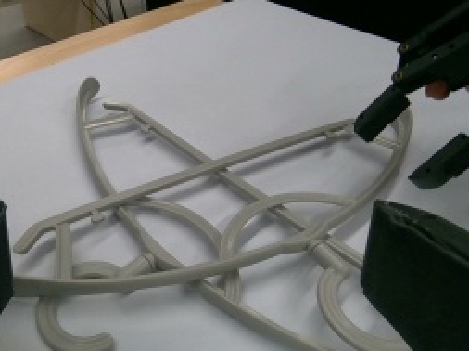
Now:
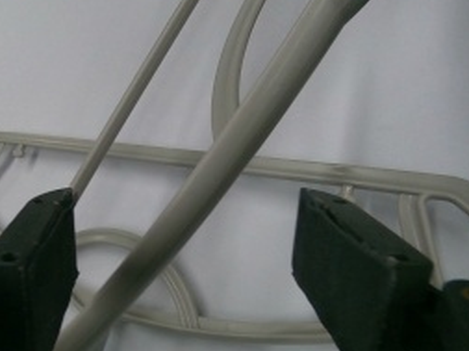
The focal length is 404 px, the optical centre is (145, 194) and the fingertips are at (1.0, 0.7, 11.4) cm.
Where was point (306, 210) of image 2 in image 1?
[390, 226]
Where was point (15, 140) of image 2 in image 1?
[148, 121]
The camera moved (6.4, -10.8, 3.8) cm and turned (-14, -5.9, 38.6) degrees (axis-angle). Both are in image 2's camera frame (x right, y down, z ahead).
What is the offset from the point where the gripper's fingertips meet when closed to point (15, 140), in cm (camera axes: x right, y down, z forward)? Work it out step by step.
Same point in image 1: (148, 121)
Lens distortion: small
Without the rotation = (148, 121) rotated by (14, 5.9, -38.6) degrees = (105, 21)
Shift in y = 21 - 140 = -119 px
Pixels from centre = 21 - 194 = -173 px
Depth = (focal length × move down - pixels from centre × move ahead) / shift = (404 × (-10.8) - (-173) × 3.8) / (-119) = (-4363.2 - (-657.4)) / (-119) = -3705.8 / (-119) = 31.1 cm
Right of the camera = (x - centre x) × depth / focal length = (15 - 145) × 31.1 / 404 = -10.0 cm
Down from the camera = (y - centre y) × depth / focal length = (140 - 194) × 31.1 / 404 = -4.2 cm
Offset = (right, down, depth) - fingertips = (-10.0, -4.2, 31.1) - (1.0, 0.7, 11.4) = (-11.0, -4.9, 19.7) cm
Between the fingers? no
